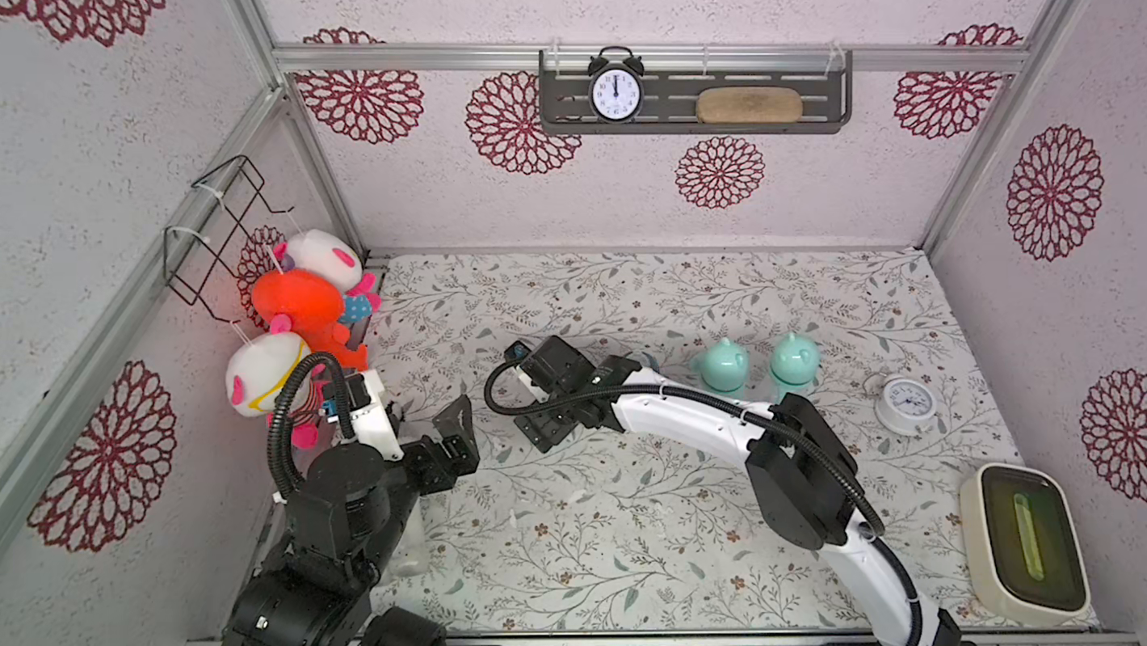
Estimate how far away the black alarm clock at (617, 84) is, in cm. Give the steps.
Edge pixels: (617, 44), (617, 124)
Physical span ≈ 12.9 cm
Span in the image = 124 - 44 = 80 px
Focal length ≈ 600 px
Distance = focal length · physical span / span in the image = 600 · 12.9 / 80 = 96.8 cm
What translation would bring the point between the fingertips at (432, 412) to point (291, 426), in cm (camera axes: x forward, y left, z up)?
-14.1, 8.4, 1.2
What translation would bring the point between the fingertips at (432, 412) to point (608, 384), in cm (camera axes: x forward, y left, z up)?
0.8, -19.9, 3.1
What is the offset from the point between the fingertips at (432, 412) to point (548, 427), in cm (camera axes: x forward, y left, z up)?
16.2, -11.3, -4.8
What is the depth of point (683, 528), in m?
0.883
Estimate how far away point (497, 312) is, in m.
1.142
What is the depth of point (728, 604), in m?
0.817
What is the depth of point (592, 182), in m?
1.156
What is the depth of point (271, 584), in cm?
46.5
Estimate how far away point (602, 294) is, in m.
1.172
